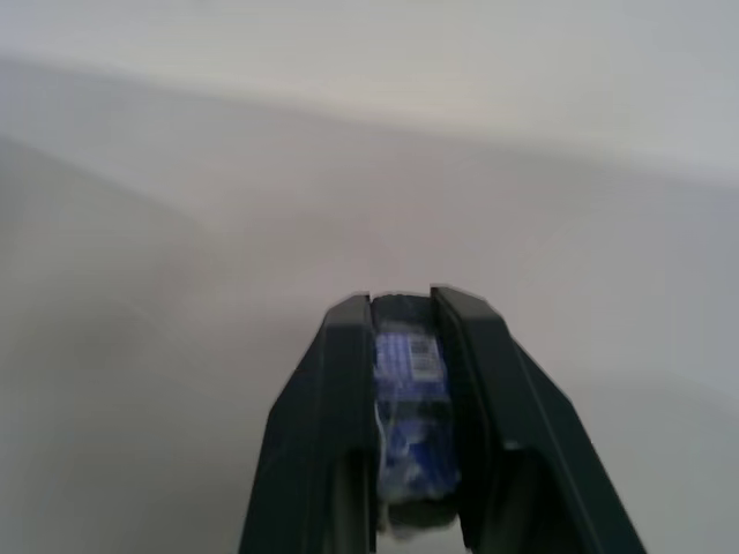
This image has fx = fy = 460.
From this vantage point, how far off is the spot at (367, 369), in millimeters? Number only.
66
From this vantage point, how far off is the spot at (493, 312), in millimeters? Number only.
76
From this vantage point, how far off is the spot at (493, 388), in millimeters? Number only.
62
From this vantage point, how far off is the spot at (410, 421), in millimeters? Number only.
67
